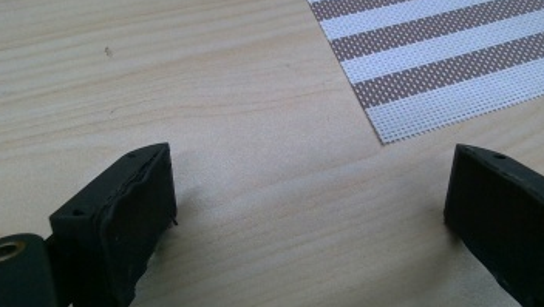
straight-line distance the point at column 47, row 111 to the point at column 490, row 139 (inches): 6.1
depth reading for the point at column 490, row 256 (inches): 2.8
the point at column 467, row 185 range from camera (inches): 3.1
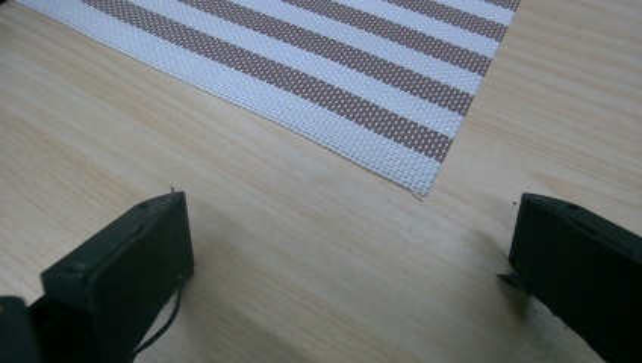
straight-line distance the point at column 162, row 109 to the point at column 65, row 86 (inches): 1.7
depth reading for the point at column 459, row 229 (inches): 4.0
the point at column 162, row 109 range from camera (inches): 4.8
